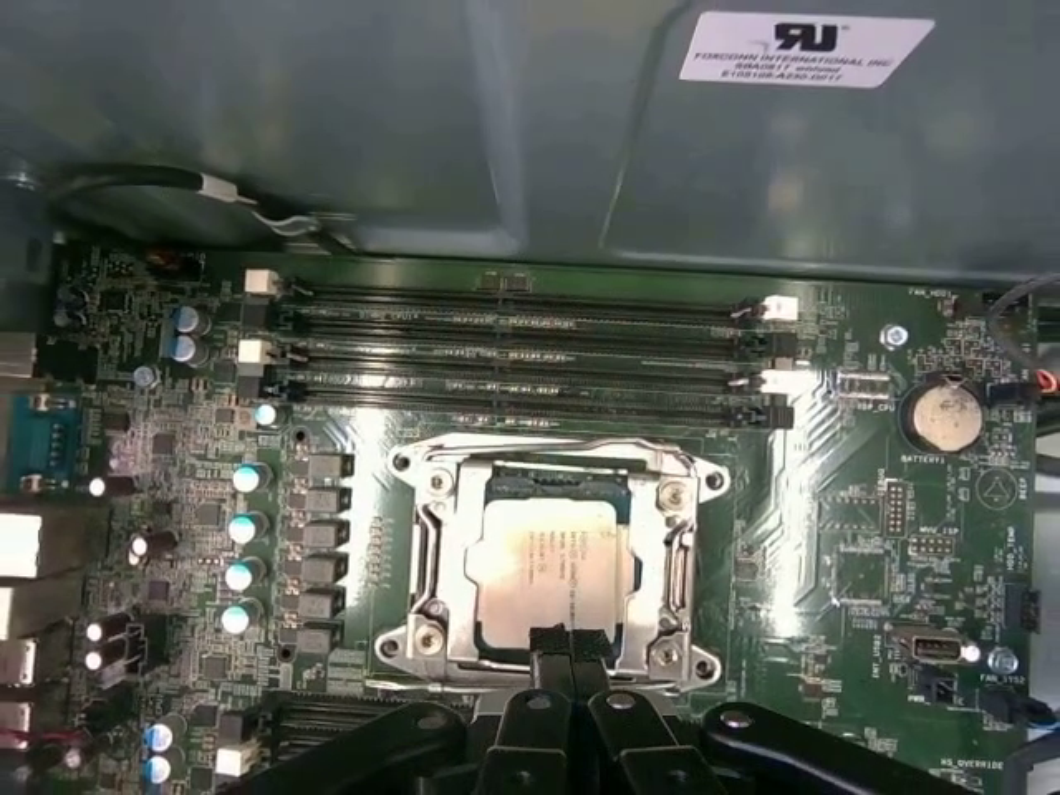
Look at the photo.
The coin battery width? 2.3 cm.
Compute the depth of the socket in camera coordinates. 19.9 cm.
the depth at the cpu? 19.1 cm.
